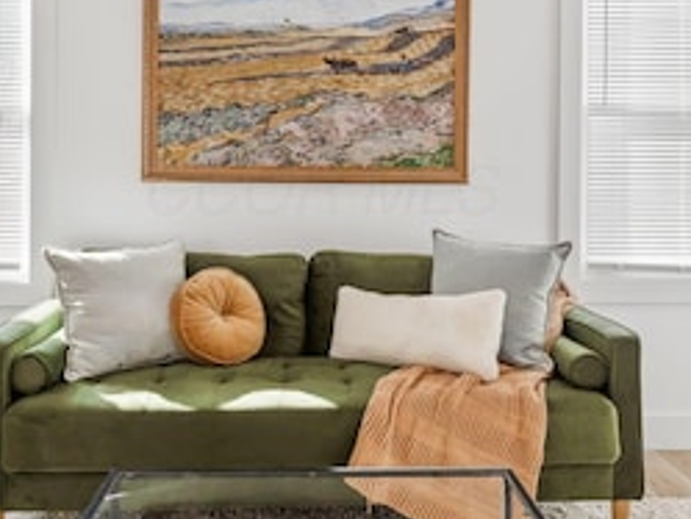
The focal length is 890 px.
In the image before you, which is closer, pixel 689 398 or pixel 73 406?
pixel 73 406

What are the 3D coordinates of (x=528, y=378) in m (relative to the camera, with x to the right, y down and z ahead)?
(0.57, 0.37, 2.84)

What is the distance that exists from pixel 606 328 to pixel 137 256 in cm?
159

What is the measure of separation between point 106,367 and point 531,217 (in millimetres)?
1807

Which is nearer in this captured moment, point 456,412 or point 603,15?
point 456,412

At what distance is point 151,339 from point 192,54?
1200 millimetres

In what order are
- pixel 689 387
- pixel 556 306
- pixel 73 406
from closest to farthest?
pixel 73 406 < pixel 556 306 < pixel 689 387

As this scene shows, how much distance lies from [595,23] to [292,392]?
6.63 ft

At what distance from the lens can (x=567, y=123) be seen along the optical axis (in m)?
3.63

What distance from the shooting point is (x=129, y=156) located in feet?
11.6

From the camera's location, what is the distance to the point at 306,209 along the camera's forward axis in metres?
3.62

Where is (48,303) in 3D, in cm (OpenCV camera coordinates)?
(-107, 15, 319)

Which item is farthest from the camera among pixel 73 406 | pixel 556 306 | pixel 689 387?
pixel 689 387

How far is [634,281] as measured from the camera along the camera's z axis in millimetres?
3708

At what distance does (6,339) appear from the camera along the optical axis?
8.77 feet

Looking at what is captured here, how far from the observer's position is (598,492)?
9.03 feet

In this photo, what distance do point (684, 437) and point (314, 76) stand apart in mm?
2126

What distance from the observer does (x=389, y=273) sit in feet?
10.8

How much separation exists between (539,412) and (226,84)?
1.77 metres

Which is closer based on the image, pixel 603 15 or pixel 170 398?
pixel 170 398

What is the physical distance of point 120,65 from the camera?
3505 millimetres

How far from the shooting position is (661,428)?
3.77 m

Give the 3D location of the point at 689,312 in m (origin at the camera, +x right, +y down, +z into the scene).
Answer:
(1.42, 0.21, 3.74)
